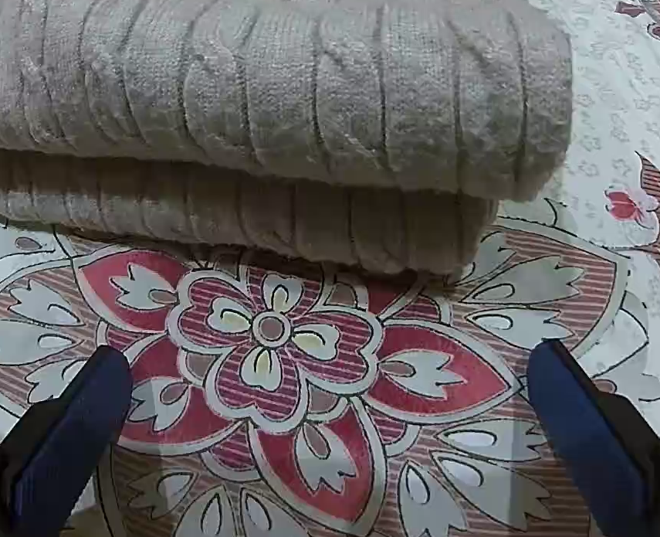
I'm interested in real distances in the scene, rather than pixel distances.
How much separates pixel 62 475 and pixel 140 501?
2.6 cm

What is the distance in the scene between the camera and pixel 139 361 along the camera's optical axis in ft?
0.355

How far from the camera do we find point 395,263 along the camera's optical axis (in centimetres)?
10.7

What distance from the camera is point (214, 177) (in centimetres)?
10.7

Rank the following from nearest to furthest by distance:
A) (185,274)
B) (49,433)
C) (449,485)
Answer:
(49,433) < (449,485) < (185,274)

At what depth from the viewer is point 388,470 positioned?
0.096m

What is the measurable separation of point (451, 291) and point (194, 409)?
6.8 centimetres

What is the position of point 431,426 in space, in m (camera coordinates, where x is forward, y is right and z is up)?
(0.101, 0.022, -0.035)

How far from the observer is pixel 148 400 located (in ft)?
0.340

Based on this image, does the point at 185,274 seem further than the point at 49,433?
Yes

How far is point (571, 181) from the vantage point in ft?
0.428

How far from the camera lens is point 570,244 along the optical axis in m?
0.121

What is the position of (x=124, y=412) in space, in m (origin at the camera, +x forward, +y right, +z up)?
(0.099, -0.047, -0.034)

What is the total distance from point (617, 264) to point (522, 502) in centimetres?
7.0

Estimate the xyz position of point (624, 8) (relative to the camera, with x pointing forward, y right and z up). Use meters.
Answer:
(0.179, 0.150, 0.126)

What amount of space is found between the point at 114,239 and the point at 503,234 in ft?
0.353

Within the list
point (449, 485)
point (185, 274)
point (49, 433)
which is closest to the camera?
point (49, 433)

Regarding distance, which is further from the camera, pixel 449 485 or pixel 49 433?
pixel 449 485

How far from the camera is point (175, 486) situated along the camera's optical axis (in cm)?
9.4

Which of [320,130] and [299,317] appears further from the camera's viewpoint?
[299,317]

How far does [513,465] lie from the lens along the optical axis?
9.5 cm

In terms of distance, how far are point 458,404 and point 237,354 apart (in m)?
0.052

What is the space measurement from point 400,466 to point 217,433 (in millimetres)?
41
